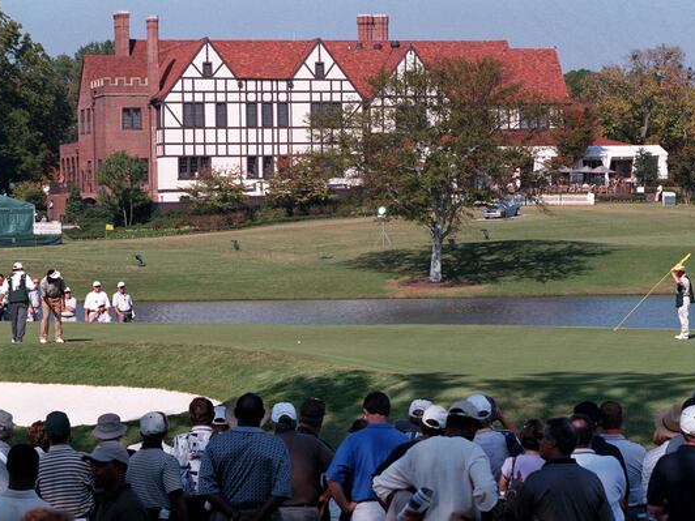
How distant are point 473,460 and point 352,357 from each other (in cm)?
1774

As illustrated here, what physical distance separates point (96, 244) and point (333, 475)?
221 feet

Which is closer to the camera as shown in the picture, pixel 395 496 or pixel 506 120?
pixel 395 496

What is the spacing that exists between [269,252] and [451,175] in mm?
14794

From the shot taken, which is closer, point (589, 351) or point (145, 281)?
point (589, 351)

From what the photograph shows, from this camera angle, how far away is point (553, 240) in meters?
72.2

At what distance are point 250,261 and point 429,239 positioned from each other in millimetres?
11730

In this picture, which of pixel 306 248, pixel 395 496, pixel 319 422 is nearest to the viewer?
pixel 395 496

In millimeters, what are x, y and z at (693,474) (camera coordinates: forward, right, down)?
(10603, 2510, 1556)

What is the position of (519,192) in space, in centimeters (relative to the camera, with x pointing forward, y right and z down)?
(6320, 744, -294)

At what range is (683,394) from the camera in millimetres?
19301

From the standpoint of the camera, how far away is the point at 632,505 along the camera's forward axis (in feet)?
40.1

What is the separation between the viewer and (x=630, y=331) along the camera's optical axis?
115ft

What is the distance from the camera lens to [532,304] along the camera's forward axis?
54076 mm

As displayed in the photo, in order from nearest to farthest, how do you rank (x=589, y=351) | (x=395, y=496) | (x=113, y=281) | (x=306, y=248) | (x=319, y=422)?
1. (x=395, y=496)
2. (x=319, y=422)
3. (x=589, y=351)
4. (x=113, y=281)
5. (x=306, y=248)

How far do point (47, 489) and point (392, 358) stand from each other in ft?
52.3

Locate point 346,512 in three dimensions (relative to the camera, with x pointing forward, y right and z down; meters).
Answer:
(11.38, -0.01, 1.96)

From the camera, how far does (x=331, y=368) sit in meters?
23.9

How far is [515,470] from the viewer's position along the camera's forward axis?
1146 cm

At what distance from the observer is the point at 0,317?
42.7 meters

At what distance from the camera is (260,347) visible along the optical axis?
28864mm

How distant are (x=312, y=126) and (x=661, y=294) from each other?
19268mm

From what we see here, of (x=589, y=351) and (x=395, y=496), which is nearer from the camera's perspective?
(x=395, y=496)
